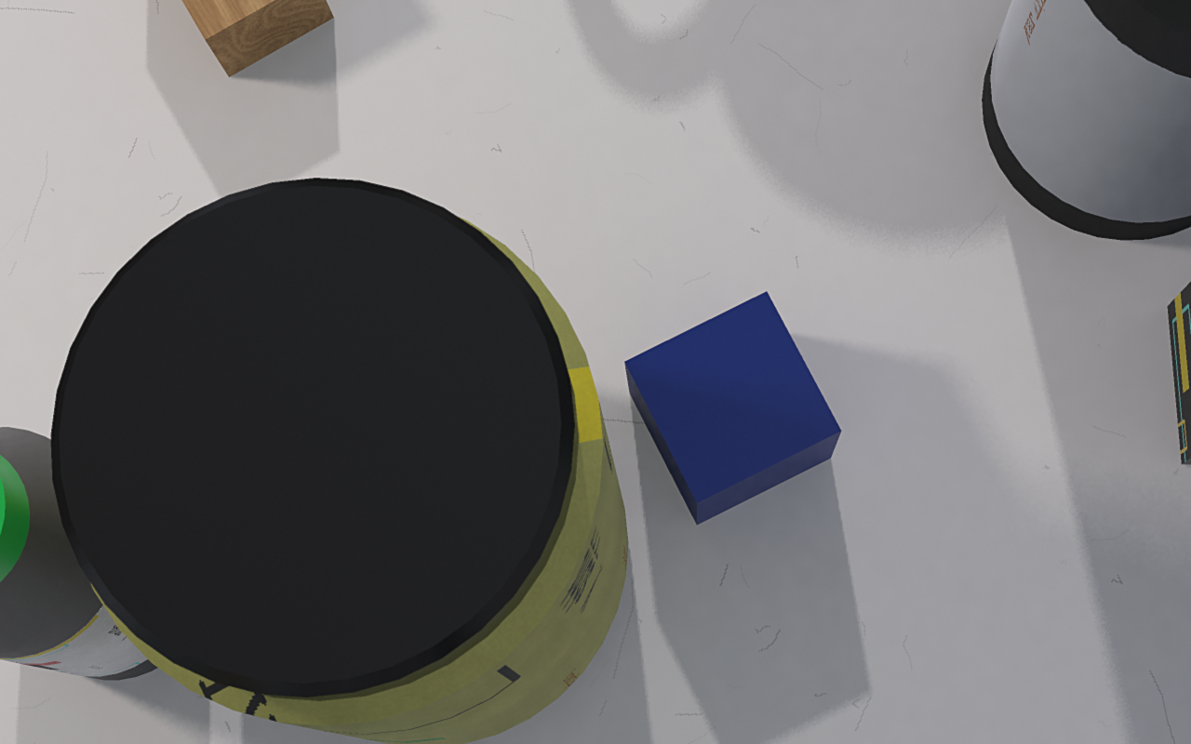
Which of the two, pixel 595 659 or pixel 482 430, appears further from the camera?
pixel 595 659

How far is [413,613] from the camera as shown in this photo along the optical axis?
30.4cm

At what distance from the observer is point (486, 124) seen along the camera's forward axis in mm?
480

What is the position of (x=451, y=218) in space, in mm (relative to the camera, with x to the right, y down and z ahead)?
(-23, -24, 318)

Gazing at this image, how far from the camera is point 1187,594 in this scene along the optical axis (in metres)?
0.449

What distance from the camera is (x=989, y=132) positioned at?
0.470 meters

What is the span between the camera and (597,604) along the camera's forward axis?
39.3 cm

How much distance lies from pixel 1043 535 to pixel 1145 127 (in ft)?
0.338

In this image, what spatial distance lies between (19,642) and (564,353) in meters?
0.124

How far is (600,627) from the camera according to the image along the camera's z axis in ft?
1.386

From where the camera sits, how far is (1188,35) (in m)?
0.352

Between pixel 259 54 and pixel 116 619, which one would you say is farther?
pixel 259 54

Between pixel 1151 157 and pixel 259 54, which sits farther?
pixel 259 54

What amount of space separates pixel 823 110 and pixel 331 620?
0.221m

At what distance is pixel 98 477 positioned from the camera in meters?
0.311

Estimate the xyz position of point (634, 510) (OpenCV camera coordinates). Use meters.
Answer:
(0.009, 0.032, 0.459)

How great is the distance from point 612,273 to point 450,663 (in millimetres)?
170
